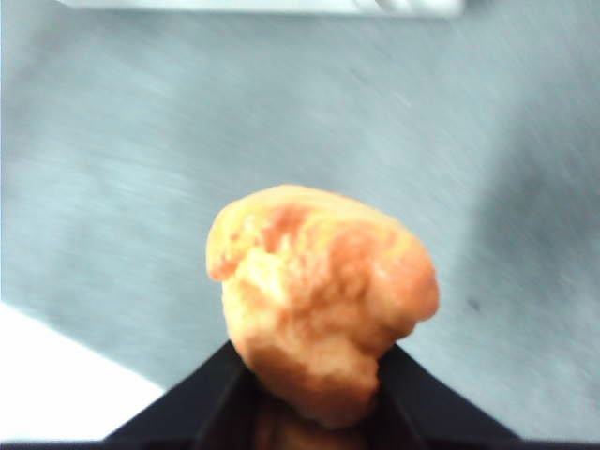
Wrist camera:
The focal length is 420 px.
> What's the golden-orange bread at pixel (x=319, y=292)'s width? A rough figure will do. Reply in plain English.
My estimate is 45 mm.
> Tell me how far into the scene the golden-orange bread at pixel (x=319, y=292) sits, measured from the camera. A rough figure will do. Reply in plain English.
That's 78 mm.
